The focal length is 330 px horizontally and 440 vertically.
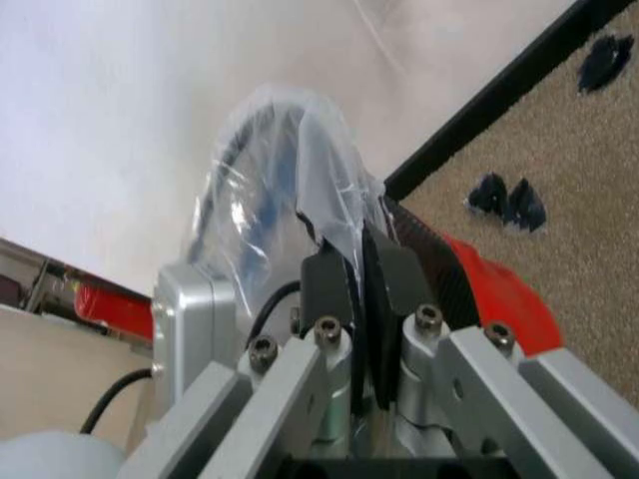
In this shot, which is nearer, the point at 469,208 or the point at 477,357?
the point at 477,357

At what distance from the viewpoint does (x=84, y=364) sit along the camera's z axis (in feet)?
5.34

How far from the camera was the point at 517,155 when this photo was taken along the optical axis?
45.8cm

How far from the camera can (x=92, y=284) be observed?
0.83 metres

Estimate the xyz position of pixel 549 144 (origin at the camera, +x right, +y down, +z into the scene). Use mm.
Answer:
(310, -98, 427)

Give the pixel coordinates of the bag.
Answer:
[300,170]

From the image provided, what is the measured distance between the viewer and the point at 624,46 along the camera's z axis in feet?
1.27

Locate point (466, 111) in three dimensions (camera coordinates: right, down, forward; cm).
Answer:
(22.9, -14.9, 49.2)

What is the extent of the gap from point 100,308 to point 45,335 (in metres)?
1.16

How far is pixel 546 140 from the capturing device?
0.43 meters

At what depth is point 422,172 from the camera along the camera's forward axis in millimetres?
566

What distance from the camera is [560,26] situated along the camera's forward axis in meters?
0.41

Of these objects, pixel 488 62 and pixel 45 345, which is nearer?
pixel 488 62

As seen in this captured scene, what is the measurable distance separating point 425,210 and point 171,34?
1.433 feet

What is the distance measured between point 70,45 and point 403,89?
46.6cm

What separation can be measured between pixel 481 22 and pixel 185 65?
0.40m

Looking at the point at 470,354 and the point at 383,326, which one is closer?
the point at 470,354

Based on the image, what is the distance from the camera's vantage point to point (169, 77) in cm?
46.7
